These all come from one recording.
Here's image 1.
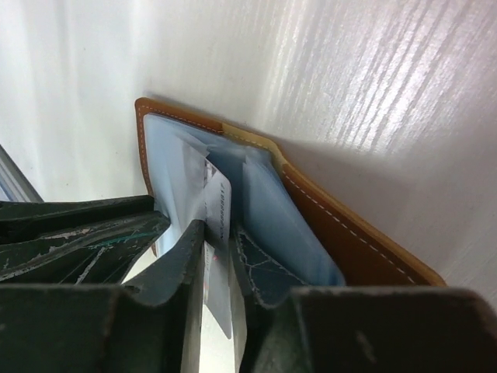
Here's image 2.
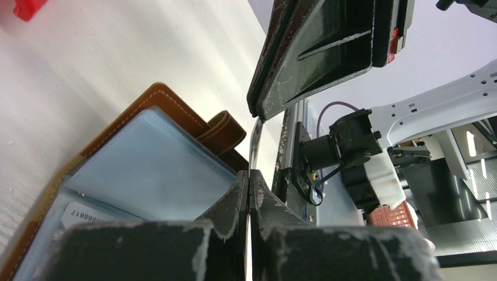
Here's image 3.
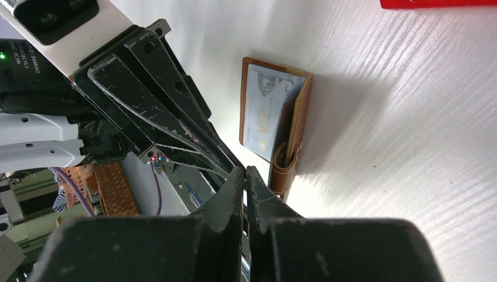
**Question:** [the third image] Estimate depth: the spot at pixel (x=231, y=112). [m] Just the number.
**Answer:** 0.313

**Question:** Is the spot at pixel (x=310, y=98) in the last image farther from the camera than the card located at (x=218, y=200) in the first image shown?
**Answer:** Yep

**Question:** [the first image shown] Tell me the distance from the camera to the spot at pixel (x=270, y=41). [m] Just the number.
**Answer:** 0.112

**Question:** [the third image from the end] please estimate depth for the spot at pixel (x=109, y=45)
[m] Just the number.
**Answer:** 0.178

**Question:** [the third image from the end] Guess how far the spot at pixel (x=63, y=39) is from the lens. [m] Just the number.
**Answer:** 0.213

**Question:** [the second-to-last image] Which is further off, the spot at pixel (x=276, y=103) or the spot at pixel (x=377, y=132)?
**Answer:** spot at pixel (x=377, y=132)

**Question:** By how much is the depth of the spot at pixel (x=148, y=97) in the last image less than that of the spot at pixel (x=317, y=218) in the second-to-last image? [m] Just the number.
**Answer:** 0.308

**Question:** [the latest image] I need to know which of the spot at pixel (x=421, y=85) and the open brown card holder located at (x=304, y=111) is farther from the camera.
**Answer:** open brown card holder located at (x=304, y=111)

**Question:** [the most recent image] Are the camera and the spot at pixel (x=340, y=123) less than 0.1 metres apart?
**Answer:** Nope

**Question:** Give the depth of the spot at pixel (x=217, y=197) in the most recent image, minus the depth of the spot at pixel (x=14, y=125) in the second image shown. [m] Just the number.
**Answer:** -0.031

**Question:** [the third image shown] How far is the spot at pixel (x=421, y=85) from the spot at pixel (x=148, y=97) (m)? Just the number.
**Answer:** 0.178

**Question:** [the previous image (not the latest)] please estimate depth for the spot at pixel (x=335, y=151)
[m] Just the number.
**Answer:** 0.473

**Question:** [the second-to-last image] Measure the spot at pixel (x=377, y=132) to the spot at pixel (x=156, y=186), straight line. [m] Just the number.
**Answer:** 0.383

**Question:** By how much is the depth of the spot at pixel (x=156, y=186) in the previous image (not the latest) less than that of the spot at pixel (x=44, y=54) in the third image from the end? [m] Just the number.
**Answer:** 0.088

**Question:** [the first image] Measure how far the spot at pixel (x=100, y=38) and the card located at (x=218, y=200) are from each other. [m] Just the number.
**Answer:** 0.125

